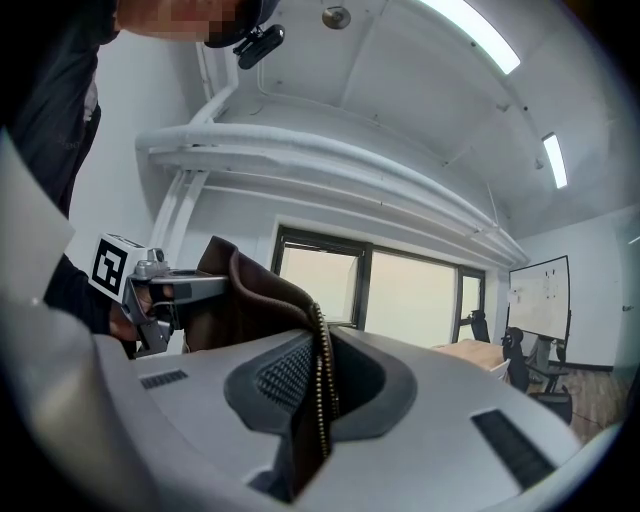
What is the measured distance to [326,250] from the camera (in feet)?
4.760

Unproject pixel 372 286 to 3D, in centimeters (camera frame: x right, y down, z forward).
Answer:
(53.7, 33.7, 153.4)

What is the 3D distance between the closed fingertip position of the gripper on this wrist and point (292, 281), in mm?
1375

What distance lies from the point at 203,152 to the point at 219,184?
0.357m

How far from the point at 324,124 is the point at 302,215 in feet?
3.514

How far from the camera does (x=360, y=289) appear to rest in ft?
4.796

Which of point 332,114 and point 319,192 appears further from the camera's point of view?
point 332,114

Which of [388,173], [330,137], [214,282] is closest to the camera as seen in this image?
[214,282]

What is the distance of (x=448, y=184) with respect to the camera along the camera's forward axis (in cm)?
152.1

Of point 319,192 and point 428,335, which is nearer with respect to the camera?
point 319,192

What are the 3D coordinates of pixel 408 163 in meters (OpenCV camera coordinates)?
(0.986, -1.038, 1.429)

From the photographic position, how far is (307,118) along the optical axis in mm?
1270

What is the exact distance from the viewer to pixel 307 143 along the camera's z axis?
2.275 ft

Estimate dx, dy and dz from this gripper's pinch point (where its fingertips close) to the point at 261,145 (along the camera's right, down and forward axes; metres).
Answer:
(-0.319, -0.645, 0.577)

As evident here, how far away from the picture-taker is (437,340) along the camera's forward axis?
62.66 inches

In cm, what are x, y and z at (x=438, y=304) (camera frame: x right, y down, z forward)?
(157.2, 67.1, 168.6)

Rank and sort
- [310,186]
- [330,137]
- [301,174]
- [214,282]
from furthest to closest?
[330,137]
[310,186]
[301,174]
[214,282]

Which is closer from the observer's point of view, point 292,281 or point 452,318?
point 292,281

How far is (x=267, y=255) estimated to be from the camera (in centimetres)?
108.9

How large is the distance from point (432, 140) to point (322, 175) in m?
1.783

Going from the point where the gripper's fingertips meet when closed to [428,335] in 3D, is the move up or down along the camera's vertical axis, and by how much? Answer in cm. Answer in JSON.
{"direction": "down", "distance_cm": 99.2}

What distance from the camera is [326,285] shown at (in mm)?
1492

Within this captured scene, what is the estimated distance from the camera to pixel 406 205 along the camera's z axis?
106.6 cm

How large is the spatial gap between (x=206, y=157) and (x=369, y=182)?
113.8 centimetres

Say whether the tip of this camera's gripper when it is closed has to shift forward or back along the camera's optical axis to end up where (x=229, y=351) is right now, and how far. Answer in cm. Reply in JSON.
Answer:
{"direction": "back", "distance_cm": 4.5}

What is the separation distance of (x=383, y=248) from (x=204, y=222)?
173.6cm

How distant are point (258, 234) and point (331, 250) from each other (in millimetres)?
690
